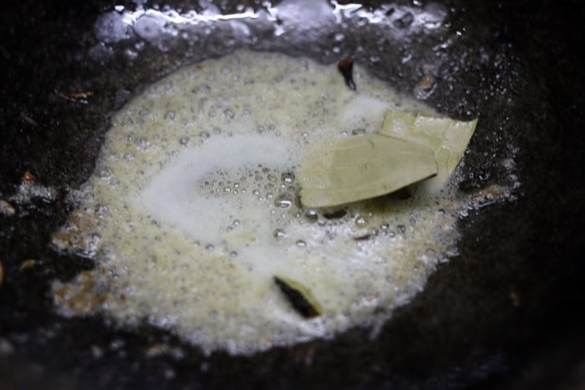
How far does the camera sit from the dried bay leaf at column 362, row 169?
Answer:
0.319 meters
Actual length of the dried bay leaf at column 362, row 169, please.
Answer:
0.042 meters
